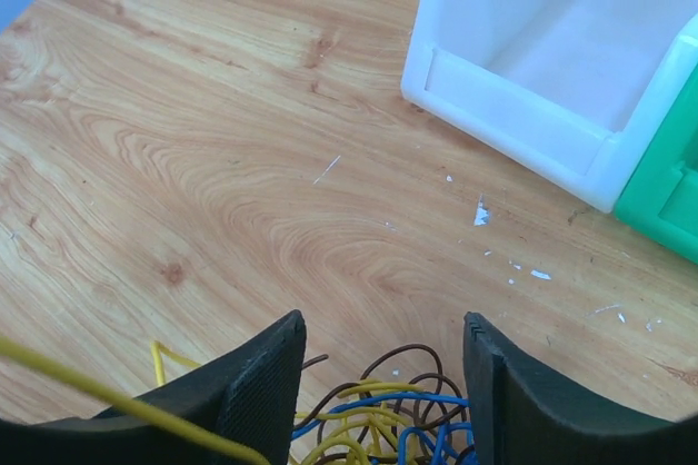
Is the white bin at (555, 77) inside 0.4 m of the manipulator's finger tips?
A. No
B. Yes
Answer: B.
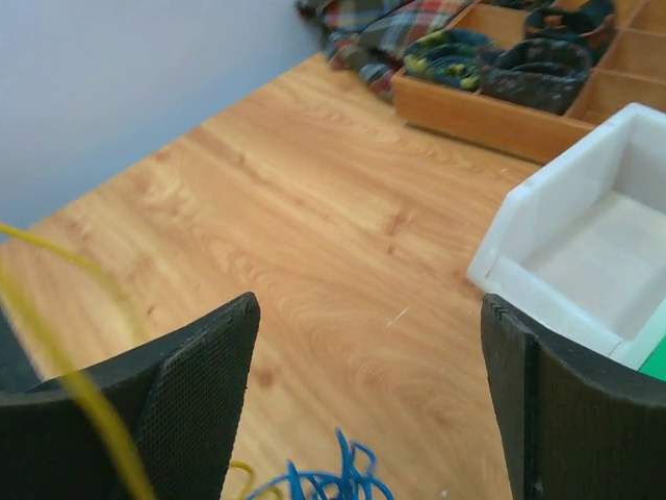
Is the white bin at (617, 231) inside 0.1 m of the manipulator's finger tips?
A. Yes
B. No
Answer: B.
